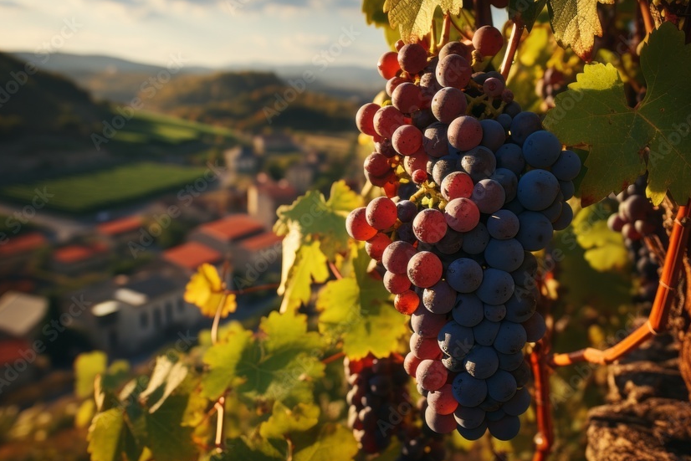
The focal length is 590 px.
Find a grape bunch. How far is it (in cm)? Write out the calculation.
Pixel: (463, 227)
Opposite edges: (450, 43), (480, 435)
Span in the image = √((480 − 450)² + (435 − 43)²) = 393 px
Real span ≈ 20.3 cm
Distance from the camera = focal length × real span ÷ span in the image = 590 × 20.3 ÷ 393 = 30.5 cm
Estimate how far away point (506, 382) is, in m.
0.30
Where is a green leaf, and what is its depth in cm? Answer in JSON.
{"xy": [647, 125], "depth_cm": 31.0}
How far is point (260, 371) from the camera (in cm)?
35.3
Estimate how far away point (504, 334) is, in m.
0.30
